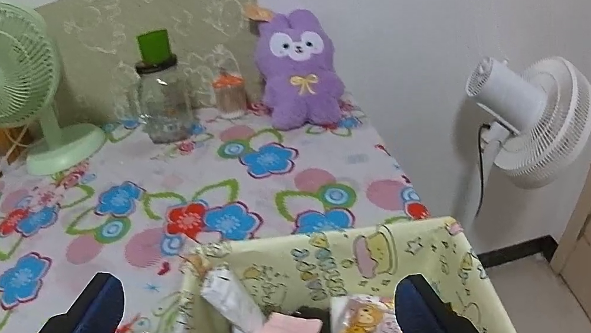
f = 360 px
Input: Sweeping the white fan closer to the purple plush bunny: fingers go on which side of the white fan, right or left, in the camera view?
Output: right
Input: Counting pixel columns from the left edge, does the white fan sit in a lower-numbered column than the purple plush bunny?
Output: no
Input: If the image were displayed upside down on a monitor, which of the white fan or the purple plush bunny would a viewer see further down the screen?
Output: the purple plush bunny
